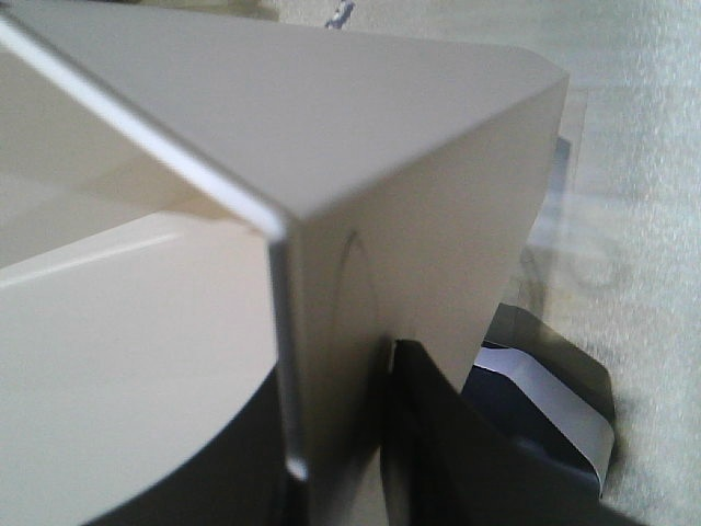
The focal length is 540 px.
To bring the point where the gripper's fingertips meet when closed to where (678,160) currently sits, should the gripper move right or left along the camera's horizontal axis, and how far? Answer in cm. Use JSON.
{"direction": "right", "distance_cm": 40.5}

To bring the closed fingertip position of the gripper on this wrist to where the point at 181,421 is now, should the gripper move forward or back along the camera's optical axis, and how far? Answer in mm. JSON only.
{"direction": "forward", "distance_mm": 128}

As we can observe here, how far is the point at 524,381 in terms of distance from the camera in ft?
2.311

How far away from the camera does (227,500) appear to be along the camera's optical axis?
2.44 inches

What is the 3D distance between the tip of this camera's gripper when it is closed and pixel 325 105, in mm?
61

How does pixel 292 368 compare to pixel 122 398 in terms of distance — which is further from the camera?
pixel 122 398

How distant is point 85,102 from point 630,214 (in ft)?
2.469

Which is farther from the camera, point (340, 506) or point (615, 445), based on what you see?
point (615, 445)

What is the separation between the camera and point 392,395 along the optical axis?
0.300 ft

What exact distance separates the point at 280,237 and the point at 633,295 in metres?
0.767

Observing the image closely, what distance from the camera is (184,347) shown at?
0.292 metres

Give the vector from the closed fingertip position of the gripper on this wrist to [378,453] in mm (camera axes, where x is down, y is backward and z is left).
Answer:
(18, -4, -6)

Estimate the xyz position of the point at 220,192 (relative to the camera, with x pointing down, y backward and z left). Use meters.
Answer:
(-0.007, -0.075, 0.018)

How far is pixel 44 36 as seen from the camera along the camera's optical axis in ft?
0.321

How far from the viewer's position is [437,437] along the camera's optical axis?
3.08 inches

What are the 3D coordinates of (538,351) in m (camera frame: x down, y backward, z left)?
(0.160, -0.819, -0.279)

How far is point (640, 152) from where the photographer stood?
705 millimetres

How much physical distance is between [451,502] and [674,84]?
75.5cm

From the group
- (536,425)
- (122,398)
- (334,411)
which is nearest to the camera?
(334,411)

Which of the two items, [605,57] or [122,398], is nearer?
[122,398]

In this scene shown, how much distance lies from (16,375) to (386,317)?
0.855 feet

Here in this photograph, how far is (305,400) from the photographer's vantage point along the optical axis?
85mm

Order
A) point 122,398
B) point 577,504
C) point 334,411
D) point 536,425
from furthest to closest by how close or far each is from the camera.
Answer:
1. point 536,425
2. point 122,398
3. point 334,411
4. point 577,504

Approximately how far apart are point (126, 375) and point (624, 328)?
67.1 centimetres

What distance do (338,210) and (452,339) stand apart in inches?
4.28

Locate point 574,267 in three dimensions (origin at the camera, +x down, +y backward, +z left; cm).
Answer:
(3.3, -76.8, -31.3)

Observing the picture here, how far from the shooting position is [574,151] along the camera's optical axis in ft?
2.427
